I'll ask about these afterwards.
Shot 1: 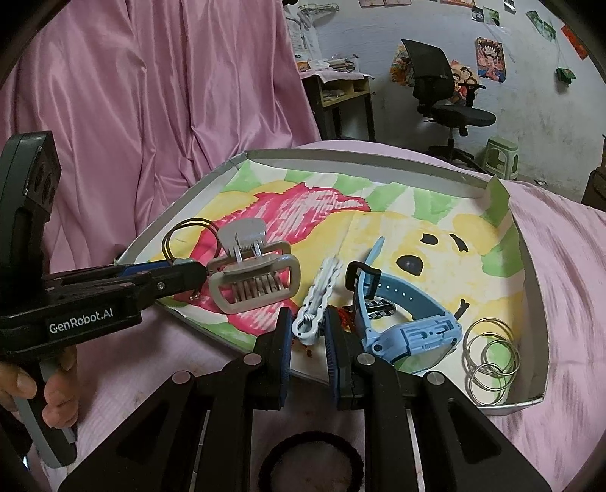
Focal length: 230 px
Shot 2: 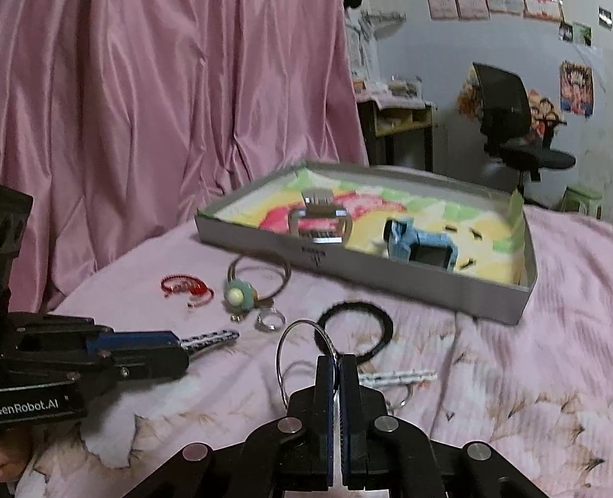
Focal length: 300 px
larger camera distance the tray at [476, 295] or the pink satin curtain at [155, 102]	The pink satin curtain
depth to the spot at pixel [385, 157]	82.2 inches
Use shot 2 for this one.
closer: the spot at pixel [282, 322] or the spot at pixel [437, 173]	The spot at pixel [282, 322]
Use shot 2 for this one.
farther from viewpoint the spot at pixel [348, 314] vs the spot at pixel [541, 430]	The spot at pixel [348, 314]
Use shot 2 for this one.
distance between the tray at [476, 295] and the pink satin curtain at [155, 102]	26.8 inches
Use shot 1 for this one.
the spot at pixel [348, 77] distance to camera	35.4 inches
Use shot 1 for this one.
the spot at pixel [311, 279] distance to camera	6.9 inches
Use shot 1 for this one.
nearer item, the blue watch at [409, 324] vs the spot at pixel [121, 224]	The blue watch at [409, 324]
